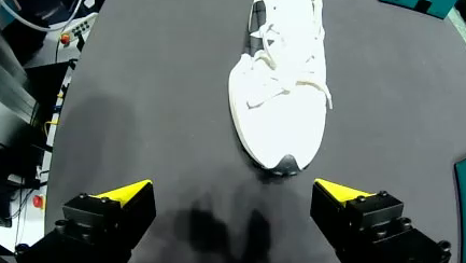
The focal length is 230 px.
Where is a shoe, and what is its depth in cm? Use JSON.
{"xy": [279, 97], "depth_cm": 21.5}
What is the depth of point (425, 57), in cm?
34.3
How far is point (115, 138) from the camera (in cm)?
24.9
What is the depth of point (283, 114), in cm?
21.0
